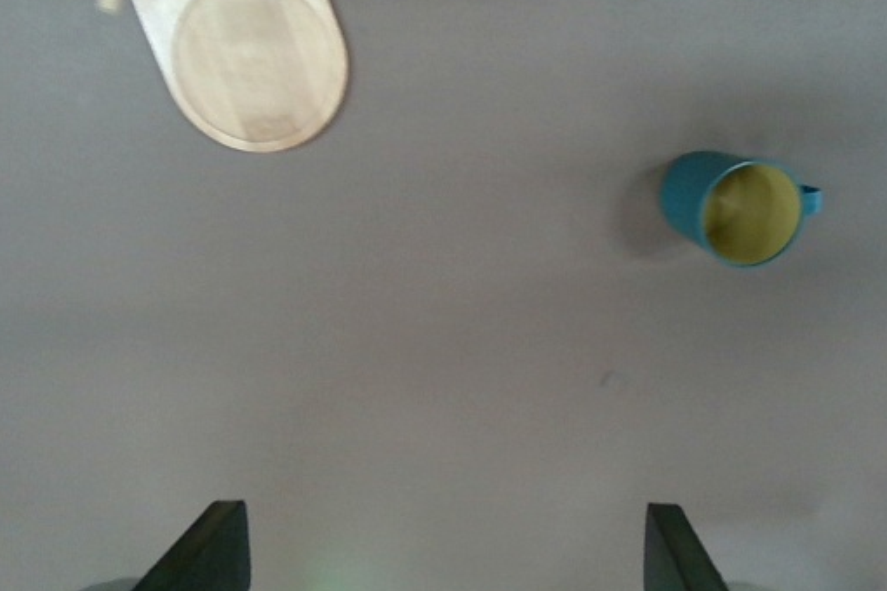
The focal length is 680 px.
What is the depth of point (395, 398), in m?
0.624
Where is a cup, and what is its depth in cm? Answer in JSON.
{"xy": [745, 209], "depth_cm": 57.1}
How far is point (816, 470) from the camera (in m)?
0.692
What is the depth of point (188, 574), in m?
0.121
